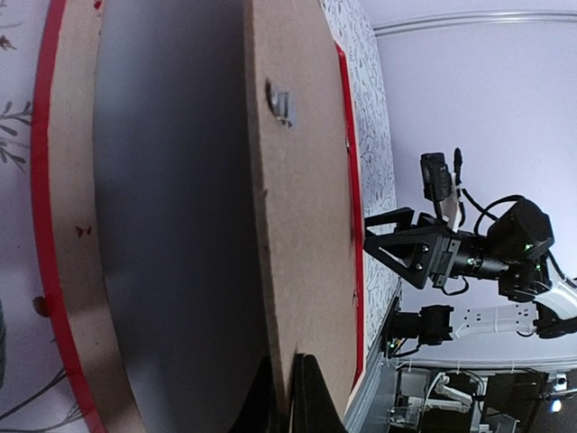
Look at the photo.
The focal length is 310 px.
Measured from the camera, the closer of the point at (140, 234) and the point at (384, 290) is the point at (140, 234).
Of the point at (144, 230) and the point at (191, 25), the one in front from the camera's view is the point at (144, 230).
Looking at the point at (114, 143) and the point at (22, 162), the camera sits closer to the point at (22, 162).
The distance from the camera to the point at (185, 61) comes out to 5.1 inches.
